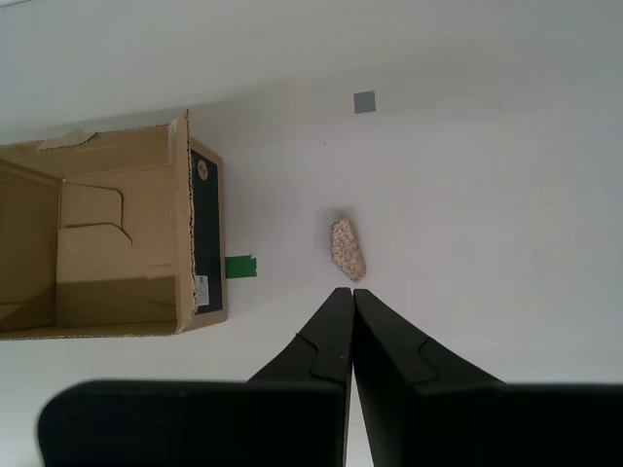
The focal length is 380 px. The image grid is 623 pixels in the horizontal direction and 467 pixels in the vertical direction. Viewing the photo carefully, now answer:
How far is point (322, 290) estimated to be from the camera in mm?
434

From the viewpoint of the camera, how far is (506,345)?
0.396m

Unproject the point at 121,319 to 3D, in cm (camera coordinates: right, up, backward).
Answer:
(-24.4, -10.4, -46.5)

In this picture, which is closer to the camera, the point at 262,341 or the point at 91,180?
the point at 262,341

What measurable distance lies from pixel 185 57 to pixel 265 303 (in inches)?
13.19

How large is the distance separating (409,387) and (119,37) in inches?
24.34

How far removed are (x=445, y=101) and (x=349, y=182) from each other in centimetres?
14.0

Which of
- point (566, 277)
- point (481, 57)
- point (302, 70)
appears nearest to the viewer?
point (566, 277)

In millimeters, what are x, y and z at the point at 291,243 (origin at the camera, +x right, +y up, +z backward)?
(-32, -10, -446)

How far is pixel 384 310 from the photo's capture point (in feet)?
0.298

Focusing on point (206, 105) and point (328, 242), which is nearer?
point (328, 242)

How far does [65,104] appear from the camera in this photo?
0.525 meters

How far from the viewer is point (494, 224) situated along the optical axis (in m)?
0.409

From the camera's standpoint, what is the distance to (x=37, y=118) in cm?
53.1

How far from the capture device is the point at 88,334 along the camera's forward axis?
1.232ft

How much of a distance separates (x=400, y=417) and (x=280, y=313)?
1.266ft

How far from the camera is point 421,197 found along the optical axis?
425 mm

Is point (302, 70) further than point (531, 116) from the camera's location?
Yes

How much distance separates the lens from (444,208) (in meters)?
0.419

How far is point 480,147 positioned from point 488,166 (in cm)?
2.3

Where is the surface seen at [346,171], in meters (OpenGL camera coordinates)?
(0.031, 0.073, -0.443)

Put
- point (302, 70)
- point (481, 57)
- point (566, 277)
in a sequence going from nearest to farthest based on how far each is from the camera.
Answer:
point (566, 277)
point (481, 57)
point (302, 70)

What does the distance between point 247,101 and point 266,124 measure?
39 millimetres
